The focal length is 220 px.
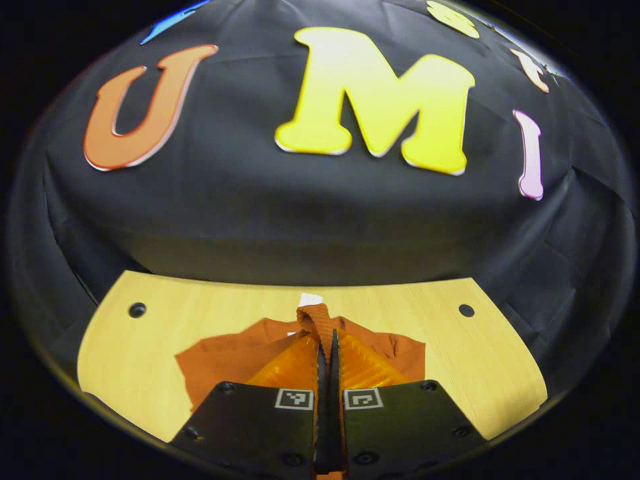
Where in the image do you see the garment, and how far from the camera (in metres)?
(395, 349), 0.338 metres

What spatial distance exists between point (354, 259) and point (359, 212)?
124 millimetres

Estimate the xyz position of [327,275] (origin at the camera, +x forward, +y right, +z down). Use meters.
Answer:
(0.457, 0.015, 0.088)

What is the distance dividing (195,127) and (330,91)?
8.58 inches

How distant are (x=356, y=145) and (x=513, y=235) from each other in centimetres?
54.2

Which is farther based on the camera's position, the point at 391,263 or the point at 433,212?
the point at 391,263

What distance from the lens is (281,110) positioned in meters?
0.258

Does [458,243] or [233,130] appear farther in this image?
[458,243]

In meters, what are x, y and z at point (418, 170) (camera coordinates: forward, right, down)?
(0.316, 0.164, -0.135)

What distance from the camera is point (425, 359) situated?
12.07 inches

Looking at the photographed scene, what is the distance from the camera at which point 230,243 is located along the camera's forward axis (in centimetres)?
37.5

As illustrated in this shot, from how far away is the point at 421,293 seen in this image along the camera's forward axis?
0.486 m

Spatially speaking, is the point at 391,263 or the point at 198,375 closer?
the point at 198,375

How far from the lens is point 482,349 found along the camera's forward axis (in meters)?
0.306

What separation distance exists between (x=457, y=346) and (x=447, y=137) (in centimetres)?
46.7

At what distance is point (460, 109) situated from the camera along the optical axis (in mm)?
249

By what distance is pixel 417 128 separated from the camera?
276 millimetres

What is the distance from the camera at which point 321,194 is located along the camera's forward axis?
13.01 inches
